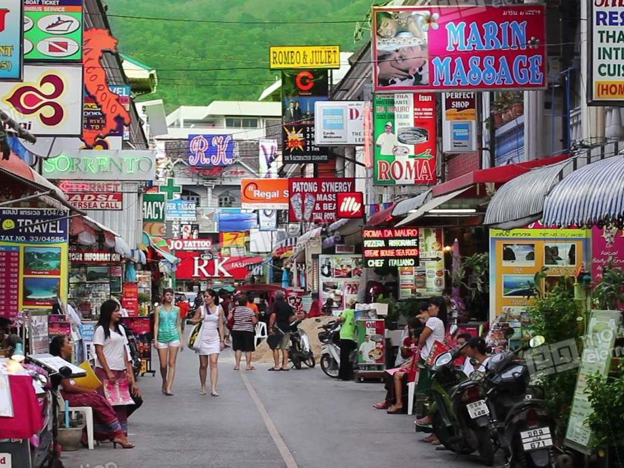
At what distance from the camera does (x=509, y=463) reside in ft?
36.9

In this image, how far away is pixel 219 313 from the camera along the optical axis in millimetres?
21228

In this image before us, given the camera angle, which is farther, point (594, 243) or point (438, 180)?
point (438, 180)

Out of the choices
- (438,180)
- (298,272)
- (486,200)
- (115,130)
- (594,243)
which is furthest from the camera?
(298,272)

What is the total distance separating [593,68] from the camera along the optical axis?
12.8 m

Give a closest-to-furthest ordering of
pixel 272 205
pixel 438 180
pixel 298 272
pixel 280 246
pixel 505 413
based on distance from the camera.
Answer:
pixel 505 413 < pixel 438 180 < pixel 272 205 < pixel 298 272 < pixel 280 246

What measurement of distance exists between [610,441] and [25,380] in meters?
4.97

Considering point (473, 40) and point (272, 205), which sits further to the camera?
point (272, 205)

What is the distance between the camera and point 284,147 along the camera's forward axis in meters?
40.8

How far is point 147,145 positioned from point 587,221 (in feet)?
164

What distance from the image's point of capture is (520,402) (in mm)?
11242

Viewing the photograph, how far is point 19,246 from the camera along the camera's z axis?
1708 centimetres

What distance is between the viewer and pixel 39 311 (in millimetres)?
16267

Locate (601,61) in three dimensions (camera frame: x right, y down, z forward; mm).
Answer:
(3139, -1863, 12832)

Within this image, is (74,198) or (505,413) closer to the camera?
(505,413)

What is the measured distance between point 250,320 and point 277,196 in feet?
62.2

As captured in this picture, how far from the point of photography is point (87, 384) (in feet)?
43.6

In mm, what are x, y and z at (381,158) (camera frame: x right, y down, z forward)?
(1695, -1861, 29053)

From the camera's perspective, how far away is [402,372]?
1774cm

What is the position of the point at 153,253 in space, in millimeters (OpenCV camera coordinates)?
(-6995, 867, 52224)

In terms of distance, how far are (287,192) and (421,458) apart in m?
32.3

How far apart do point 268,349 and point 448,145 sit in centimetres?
973

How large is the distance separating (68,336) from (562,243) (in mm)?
7203
